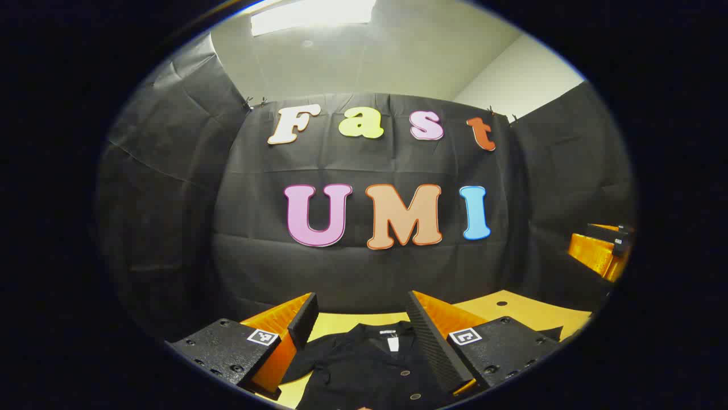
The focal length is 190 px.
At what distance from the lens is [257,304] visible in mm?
748

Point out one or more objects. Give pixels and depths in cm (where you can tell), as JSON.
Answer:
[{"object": "dark shirt", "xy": [364, 364]}, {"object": "yellow counter", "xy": [512, 310]}, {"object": "collar", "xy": [389, 329], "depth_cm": 56.1}]

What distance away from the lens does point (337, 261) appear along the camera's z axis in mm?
836

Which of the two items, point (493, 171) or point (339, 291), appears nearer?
point (339, 291)

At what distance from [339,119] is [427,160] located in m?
0.616

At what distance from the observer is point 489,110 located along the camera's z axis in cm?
105.1

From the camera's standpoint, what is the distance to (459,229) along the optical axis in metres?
0.884

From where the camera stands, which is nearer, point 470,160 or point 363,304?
point 363,304

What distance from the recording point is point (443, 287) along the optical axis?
2.676ft

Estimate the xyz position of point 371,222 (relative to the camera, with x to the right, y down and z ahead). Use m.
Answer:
(0.036, 0.087, 0.879)

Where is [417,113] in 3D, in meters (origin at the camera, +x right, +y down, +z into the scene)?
(0.361, -0.711, 1.018)

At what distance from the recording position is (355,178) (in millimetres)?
928

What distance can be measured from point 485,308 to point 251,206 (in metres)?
1.415

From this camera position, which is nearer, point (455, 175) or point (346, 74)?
point (455, 175)

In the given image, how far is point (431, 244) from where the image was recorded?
0.864 m

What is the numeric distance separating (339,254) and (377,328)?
17.24 inches

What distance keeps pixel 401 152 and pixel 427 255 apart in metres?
0.650

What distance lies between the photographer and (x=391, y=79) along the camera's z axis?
183.0cm
